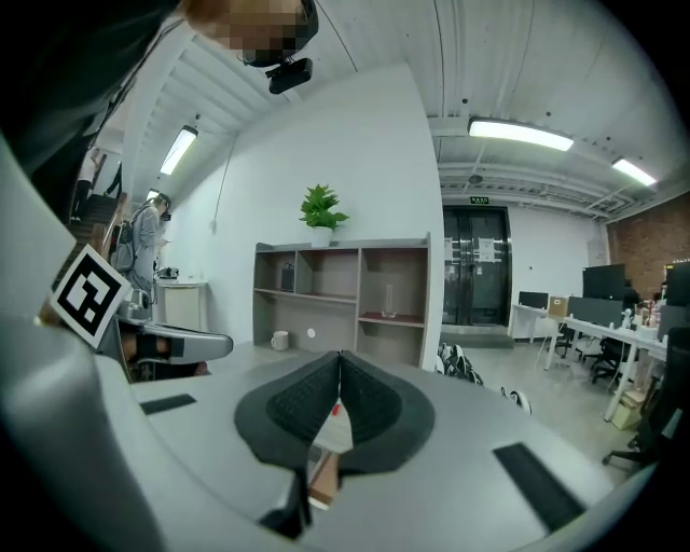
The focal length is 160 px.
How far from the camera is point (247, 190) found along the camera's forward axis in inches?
46.18

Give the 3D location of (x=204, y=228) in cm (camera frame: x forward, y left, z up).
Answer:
(152.1, 162.9, 52.6)

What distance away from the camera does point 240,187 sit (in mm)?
1228

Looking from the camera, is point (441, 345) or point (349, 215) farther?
point (441, 345)

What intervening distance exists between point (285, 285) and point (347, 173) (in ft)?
2.245

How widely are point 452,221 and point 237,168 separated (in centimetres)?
367.5

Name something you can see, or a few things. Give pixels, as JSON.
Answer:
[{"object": "drawer", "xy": [320, 475]}]

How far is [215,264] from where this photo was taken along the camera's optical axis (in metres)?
1.334

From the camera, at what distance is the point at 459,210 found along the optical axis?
2854 millimetres

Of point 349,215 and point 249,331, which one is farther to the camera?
point 249,331

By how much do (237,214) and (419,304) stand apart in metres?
1.495

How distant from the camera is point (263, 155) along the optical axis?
3.708 feet

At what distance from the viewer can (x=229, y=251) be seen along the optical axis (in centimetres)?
122.6

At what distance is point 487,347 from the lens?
216.1 cm

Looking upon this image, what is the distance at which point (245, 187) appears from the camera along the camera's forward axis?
3.911ft

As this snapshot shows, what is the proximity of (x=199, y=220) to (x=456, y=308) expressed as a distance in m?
4.446

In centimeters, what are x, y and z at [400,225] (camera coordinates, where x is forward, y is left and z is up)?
(68.8, -25.1, 21.0)

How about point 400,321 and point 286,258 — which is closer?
point 400,321
